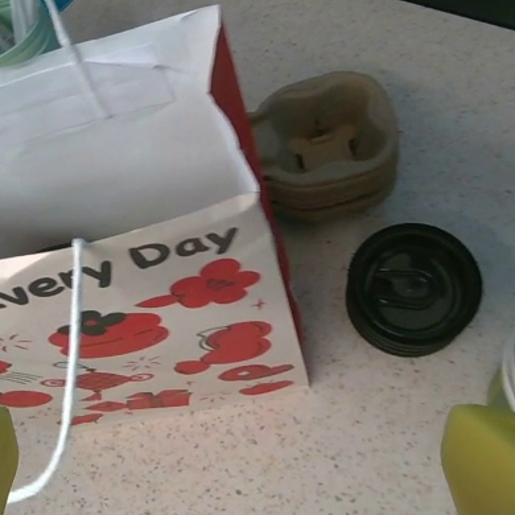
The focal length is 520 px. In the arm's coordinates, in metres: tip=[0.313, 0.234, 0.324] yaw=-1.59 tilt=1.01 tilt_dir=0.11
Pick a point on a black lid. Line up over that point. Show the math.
Black lid: pixel (412, 279)
Going straight down, the gripper lands at: (318, 513)
Error right in the picture ≈ 0.085 m
Error up in the picture ≈ 0.150 m
Picture right, in the arm's axes = (cos(yaw), sin(yaw)) = (cos(-1.59), sin(-1.59)) = (-0.019, -1.000)
Picture up, in the arm's axes = (-sin(yaw), cos(yaw)) = (1.000, -0.019)
Move = error right × picture right + error up × picture up = 0.085 × (-0.019, -1.000) + 0.150 × (1.000, -0.019) = (0.148, -0.088) m
Target = tip + move = (0.313, 0.234) + (0.148, -0.088) = (0.461, 0.146) m
Distance to move = √(0.148² + (-0.088)²) = 0.172 m
Lined up before the move (within 0.02 m)? 0.172 ≥ 0.02, so no
